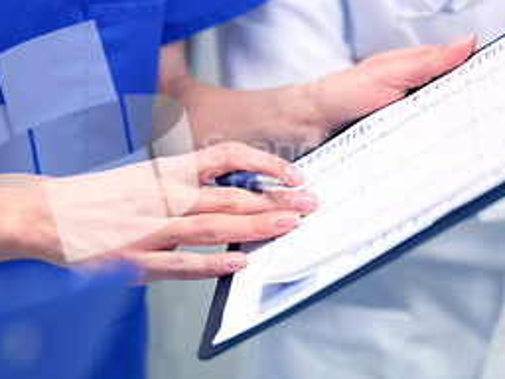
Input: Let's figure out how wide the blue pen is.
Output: 1.0 cm
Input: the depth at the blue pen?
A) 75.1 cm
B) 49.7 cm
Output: B
